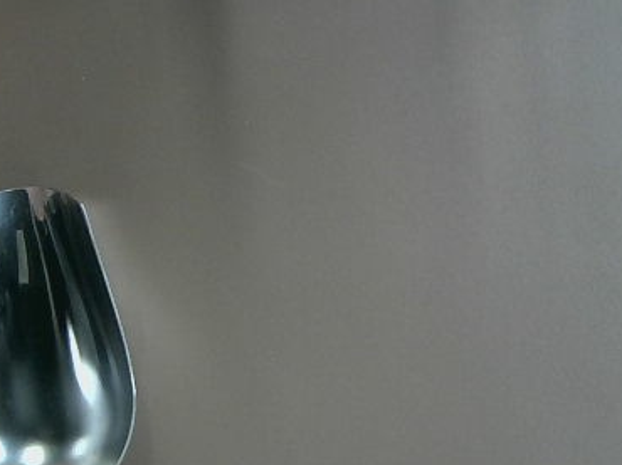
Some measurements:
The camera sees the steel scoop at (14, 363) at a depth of 337mm.
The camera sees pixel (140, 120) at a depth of 365mm.
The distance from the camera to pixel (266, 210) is 369mm.
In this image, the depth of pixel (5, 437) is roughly 334mm.
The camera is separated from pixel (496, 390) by 376mm.
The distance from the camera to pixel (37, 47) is 362mm.
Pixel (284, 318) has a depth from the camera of 369mm.
